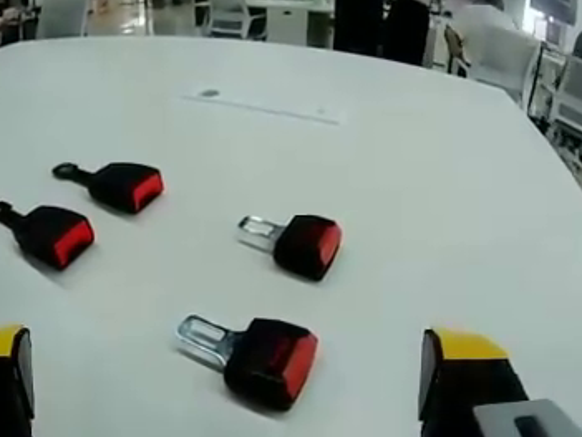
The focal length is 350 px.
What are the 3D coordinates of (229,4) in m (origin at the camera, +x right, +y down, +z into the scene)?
(-0.488, -1.985, 2.779)

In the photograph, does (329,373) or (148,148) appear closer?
(329,373)

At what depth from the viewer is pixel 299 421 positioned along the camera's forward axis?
0.644ft

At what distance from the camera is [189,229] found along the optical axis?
1.080 ft

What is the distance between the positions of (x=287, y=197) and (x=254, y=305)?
0.154 metres

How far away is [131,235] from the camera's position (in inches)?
12.21

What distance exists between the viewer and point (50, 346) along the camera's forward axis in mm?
200

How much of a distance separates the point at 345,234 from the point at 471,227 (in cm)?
16.5

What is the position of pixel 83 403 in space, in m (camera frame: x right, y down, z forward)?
(-0.124, 0.126, 0.175)

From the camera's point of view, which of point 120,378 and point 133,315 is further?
point 133,315

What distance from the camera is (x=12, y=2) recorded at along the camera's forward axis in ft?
12.722

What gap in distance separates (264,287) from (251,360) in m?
0.089

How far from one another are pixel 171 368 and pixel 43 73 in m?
1.018

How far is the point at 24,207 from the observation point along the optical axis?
31.4 cm

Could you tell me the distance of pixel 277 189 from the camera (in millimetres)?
402

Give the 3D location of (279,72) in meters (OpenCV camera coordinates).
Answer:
(-0.019, -0.371, 0.839)

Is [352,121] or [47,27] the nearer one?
[352,121]

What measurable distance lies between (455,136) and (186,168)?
49.1 centimetres

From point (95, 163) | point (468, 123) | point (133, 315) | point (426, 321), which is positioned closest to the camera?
point (133, 315)

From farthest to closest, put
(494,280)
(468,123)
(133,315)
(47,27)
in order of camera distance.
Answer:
1. (47,27)
2. (468,123)
3. (494,280)
4. (133,315)

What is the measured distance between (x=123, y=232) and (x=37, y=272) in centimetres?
9.5

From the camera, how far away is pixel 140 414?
180 millimetres

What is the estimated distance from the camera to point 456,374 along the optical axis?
0.280ft
